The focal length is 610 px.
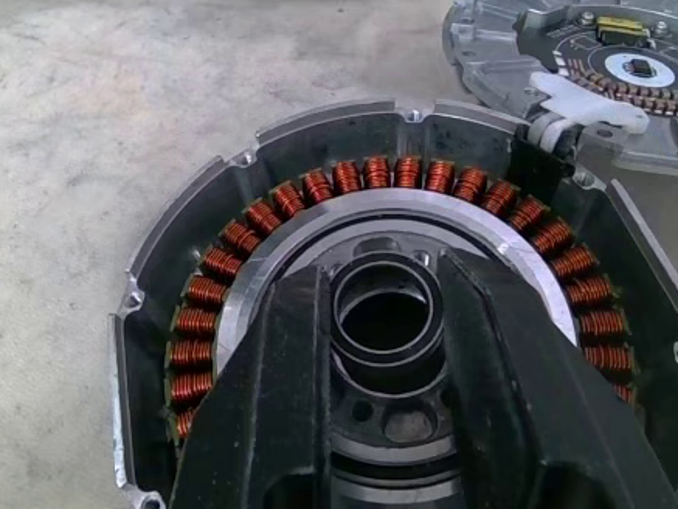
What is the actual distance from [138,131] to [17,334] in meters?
0.058

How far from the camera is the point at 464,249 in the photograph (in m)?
0.105

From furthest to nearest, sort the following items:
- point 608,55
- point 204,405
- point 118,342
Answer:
point 608,55, point 118,342, point 204,405

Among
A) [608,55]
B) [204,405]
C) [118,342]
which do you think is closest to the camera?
[204,405]

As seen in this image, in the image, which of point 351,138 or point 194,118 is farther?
point 194,118

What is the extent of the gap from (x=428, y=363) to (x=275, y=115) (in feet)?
0.280

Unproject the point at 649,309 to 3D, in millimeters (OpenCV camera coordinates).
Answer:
(51, 9, 101)

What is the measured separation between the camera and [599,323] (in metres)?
0.096

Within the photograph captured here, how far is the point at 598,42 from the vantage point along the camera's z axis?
5.73 inches

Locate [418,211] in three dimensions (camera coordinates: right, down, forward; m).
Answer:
(0.014, -0.007, 0.107)

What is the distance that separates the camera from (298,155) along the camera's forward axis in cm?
11.6

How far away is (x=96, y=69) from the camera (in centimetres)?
16.7

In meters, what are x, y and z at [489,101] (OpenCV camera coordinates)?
(0.029, -0.030, 0.118)

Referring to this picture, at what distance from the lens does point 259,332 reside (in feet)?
0.250

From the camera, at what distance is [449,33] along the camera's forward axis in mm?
137

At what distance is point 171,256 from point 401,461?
0.174 ft

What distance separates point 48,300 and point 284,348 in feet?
0.260

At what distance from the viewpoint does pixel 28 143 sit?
153 mm

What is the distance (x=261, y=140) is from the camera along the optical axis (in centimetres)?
11.2

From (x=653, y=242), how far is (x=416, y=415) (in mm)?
47

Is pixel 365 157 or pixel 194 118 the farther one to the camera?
pixel 194 118

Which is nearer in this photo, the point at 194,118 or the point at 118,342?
the point at 118,342
